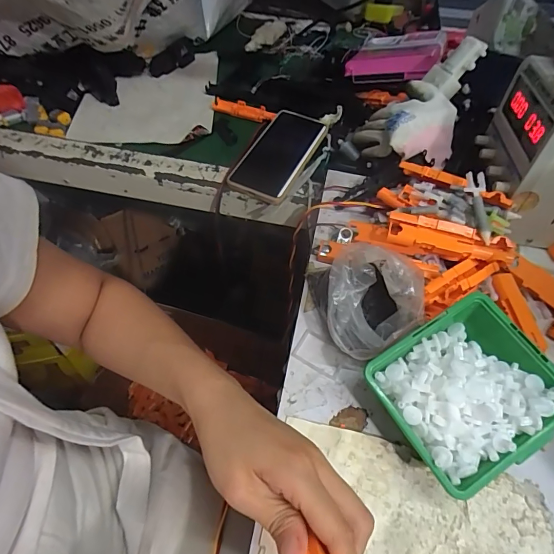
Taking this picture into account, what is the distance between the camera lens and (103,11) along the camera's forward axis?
1.636 feet

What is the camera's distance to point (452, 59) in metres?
0.48

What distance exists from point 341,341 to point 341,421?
6.7 cm

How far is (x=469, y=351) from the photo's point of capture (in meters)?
0.32

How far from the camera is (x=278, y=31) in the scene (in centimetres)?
77.1

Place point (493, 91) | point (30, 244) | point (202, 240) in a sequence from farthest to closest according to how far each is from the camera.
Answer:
1. point (202, 240)
2. point (493, 91)
3. point (30, 244)

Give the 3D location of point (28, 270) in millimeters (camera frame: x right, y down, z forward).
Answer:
(-174, -5, 279)

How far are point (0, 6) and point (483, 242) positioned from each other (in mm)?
652

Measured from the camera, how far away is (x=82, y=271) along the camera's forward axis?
344 mm

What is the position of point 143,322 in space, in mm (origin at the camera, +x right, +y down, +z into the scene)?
(-114, 39, 339)

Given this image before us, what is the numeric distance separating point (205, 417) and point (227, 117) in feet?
1.61

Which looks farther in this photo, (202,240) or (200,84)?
(202,240)

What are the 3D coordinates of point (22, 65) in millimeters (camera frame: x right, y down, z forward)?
(-385, -320, 603)

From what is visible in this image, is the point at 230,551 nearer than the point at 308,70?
Yes

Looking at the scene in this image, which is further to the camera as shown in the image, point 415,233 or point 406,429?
point 415,233

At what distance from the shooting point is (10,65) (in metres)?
0.60

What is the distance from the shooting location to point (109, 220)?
35.41 inches

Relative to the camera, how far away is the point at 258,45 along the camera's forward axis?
0.74 m

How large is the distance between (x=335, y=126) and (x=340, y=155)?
5.9cm

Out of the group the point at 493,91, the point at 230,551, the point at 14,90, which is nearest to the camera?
the point at 230,551

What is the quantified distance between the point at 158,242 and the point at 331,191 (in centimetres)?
67.7

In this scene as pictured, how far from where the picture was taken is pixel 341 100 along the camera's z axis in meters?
0.61

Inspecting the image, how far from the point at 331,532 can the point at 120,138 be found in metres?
0.55
